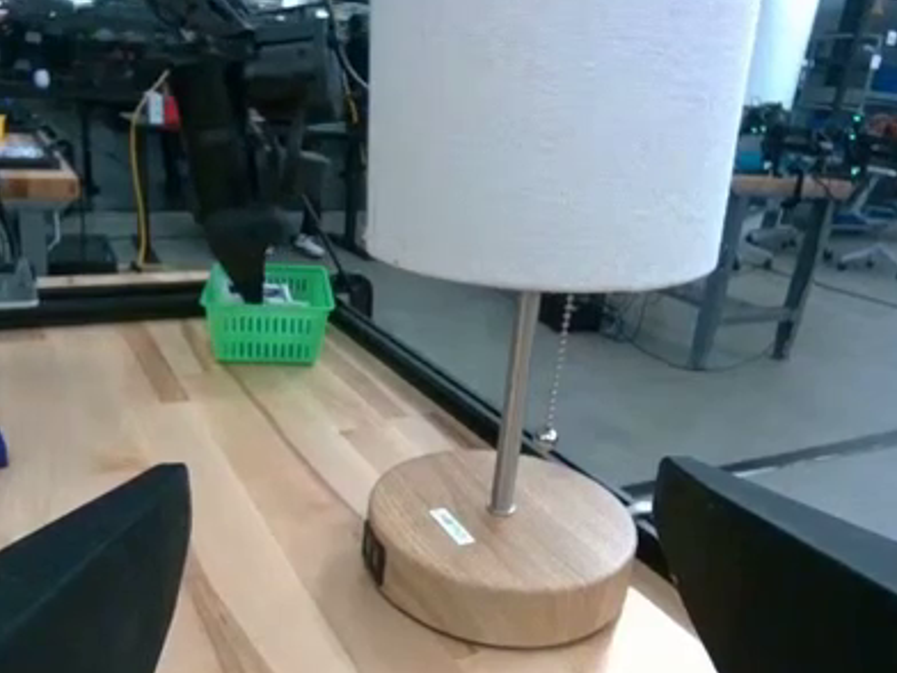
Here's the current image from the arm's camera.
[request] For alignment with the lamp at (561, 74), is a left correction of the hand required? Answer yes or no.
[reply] No
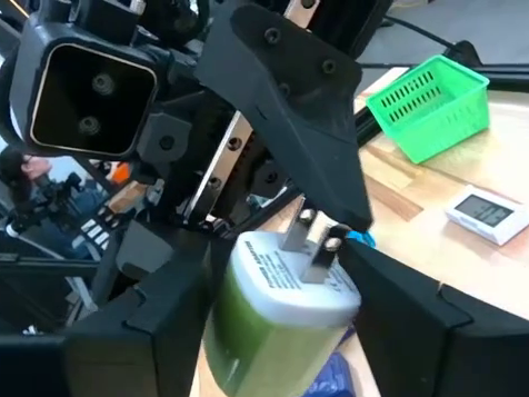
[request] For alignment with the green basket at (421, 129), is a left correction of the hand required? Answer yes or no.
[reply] No
